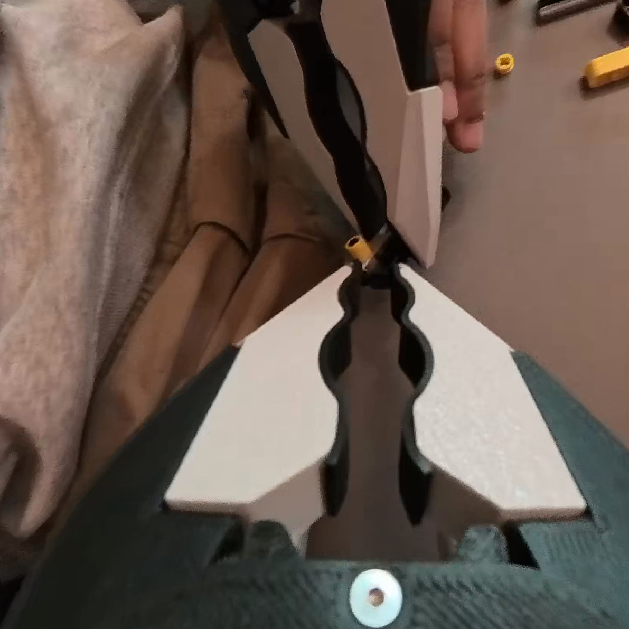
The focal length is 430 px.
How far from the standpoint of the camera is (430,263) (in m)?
0.162

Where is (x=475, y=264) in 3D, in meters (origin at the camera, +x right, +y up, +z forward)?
(0.069, 0.021, 0.169)

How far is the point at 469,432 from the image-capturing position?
2.85 inches

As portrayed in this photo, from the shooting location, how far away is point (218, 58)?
26.4 centimetres

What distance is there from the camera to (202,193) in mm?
226

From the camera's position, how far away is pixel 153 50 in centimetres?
23.2

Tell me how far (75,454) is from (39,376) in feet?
0.170

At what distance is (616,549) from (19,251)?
0.774ft

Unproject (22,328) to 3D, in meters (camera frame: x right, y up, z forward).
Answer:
(-0.115, -0.006, 0.194)

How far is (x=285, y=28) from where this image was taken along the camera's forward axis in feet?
0.484

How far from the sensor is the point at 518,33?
0.575ft

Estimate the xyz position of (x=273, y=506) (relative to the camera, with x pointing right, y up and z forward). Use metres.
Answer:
(-0.005, -0.029, 0.067)

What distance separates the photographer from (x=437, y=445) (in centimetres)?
7.1

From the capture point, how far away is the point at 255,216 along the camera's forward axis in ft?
0.775

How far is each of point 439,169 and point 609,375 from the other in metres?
0.096

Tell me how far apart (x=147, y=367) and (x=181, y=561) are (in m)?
0.176
